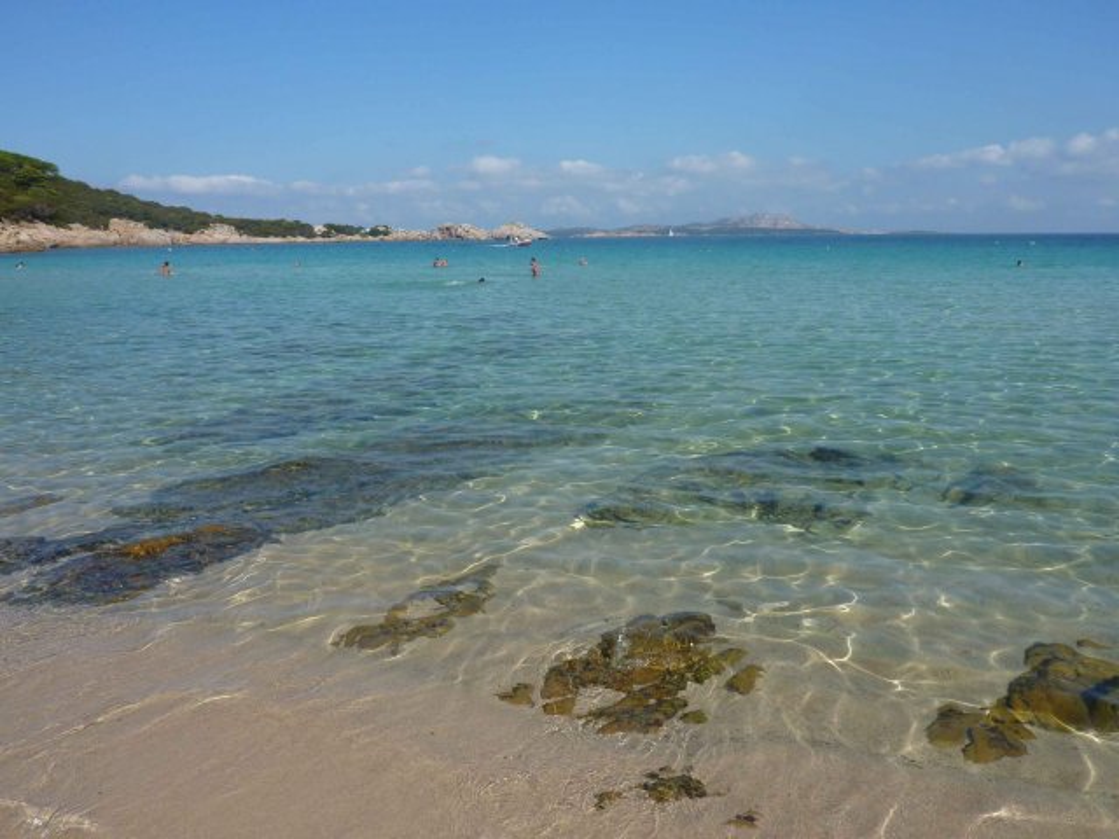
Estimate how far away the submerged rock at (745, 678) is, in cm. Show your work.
Endpoints: (731, 692), (759, 666)
True size ≈ 27.5 cm
Size in pixels = √((759 - 731)² + (692 - 666)²) = 38 px
Focal length ≈ 810 px
Distance = focal length · true size / size in pixels = 810 · 27.5 / 38 = 586.2 cm
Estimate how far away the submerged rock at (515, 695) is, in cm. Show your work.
Endpoints: (496, 696), (534, 698)
True size ≈ 26.1 cm
Size in pixels = √((534 - 496)² + (698 - 696)²) = 38 px
Distance = focal length · true size / size in pixels = 810 · 26.1 / 38 = 556.3 cm
